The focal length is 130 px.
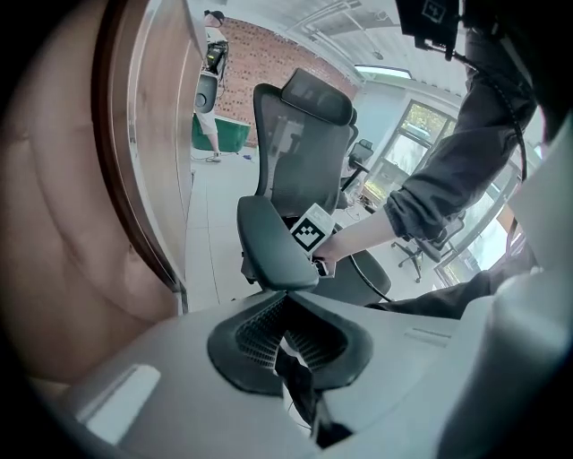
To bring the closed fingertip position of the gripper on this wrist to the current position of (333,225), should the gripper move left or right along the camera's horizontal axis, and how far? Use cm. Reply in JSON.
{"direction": "right", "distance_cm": 8.9}

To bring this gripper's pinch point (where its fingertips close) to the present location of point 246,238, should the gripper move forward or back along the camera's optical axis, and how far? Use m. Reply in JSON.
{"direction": "forward", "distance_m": 0.082}

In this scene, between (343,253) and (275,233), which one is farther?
(343,253)

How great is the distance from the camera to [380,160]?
8.848 ft

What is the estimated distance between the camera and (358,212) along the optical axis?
2.208 metres

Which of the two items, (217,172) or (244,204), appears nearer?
(244,204)

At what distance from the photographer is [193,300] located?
563mm

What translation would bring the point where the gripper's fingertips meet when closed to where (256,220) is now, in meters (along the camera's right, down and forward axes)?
(-0.060, -0.064, 0.119)

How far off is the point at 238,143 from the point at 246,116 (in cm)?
74.7

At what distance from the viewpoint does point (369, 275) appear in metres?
0.468

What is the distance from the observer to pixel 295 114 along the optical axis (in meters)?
0.456

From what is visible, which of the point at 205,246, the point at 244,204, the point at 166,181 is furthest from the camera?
the point at 205,246

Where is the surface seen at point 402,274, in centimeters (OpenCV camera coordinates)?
(152.9, 63.1, 141.2)

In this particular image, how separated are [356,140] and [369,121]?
0.586 m

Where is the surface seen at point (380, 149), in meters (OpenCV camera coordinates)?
(2.169, -1.815, 2.524)

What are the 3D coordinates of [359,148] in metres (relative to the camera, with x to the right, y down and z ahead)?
(1.702, -1.849, 2.686)

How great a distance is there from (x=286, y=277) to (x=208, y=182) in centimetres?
156.3

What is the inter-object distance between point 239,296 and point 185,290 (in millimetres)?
304

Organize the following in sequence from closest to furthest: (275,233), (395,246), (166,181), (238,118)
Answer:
(275,233), (166,181), (395,246), (238,118)

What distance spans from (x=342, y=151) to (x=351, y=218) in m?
1.545

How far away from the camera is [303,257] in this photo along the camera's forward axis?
18.9cm

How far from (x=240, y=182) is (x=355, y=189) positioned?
8.319ft

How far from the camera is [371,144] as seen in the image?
2489 millimetres

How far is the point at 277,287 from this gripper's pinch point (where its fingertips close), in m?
0.043

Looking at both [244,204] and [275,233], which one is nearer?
[275,233]

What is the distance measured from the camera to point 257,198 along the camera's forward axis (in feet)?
0.978

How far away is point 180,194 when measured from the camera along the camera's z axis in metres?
0.523
